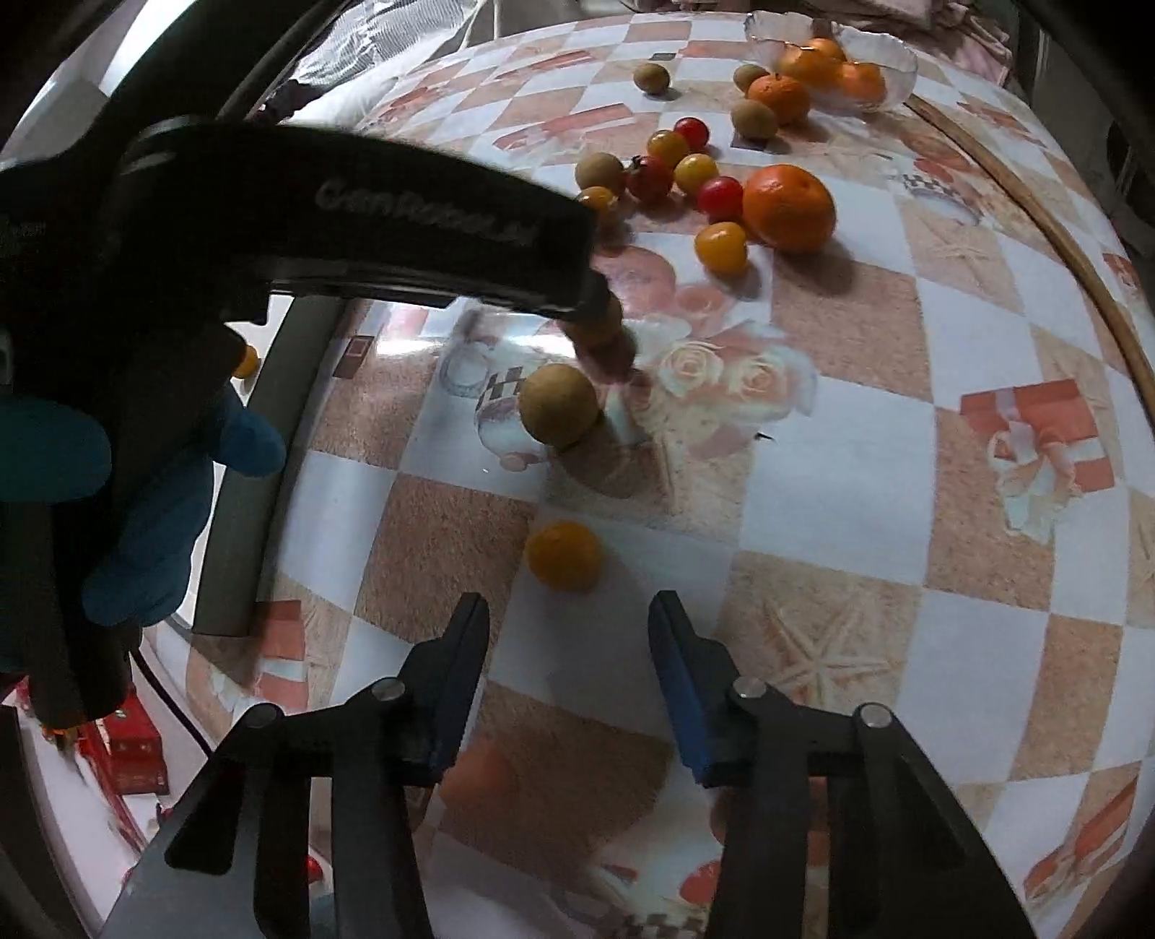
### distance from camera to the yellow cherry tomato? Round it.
about 13 cm

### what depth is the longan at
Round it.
about 13 cm

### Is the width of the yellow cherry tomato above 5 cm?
no

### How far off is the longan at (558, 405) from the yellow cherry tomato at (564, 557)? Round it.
about 5 cm

